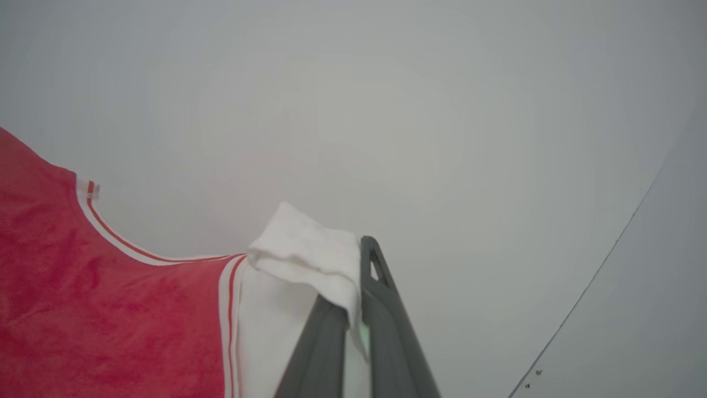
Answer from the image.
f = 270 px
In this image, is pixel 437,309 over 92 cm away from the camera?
No
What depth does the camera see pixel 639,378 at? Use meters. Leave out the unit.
0.393
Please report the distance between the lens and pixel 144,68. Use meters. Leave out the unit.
0.355
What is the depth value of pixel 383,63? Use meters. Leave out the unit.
0.343
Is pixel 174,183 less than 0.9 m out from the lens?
Yes
